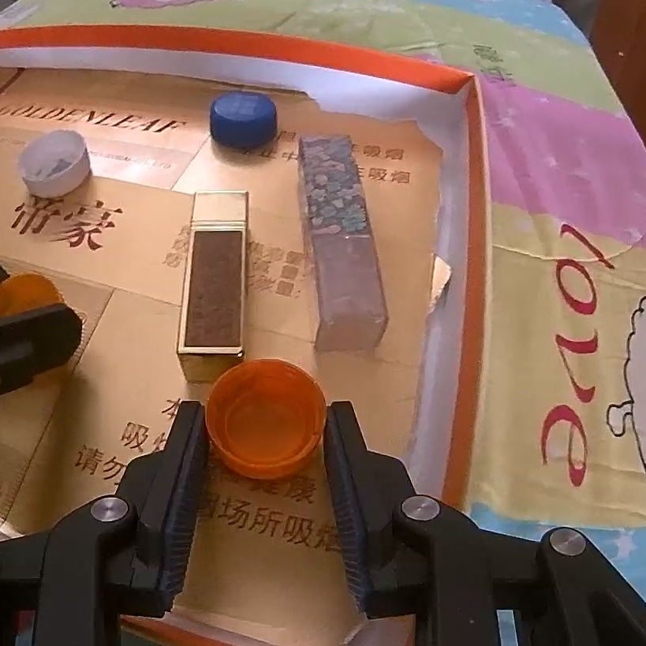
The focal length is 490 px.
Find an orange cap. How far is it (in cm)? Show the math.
Pixel: (267, 410)
Edges: (265, 360), (265, 479)
Apparent size = 479 - 360 = 119 px
Real size ≈ 3.0 cm
Depth = focal length · real size / apparent size = 490 · 3.0 / 119 = 12.4 cm
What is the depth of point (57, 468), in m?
0.122
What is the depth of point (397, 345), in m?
0.145
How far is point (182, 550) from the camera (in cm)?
8.1
